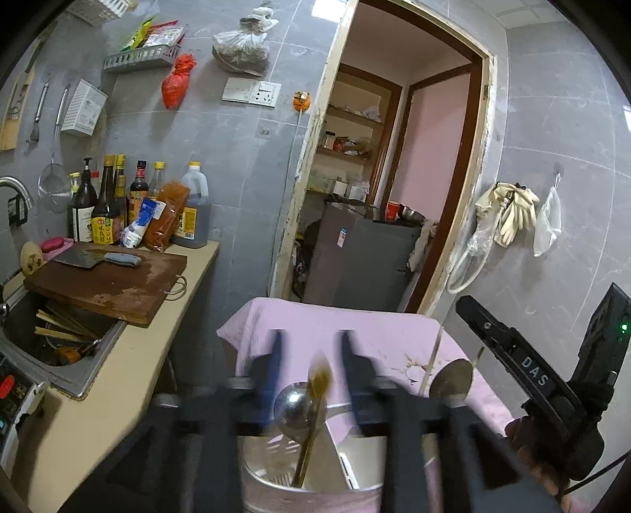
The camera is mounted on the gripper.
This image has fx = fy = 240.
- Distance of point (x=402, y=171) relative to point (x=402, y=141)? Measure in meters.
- roughly 0.295 m
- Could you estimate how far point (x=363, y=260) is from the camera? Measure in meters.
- About 1.307 m.
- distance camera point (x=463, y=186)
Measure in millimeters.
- Its depth is about 870 mm.
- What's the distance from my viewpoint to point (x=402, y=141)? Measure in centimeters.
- Around 168.9 cm.
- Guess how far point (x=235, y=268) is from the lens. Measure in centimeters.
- Point (x=235, y=268) sits about 81.3 cm away.
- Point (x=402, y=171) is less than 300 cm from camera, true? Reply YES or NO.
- YES
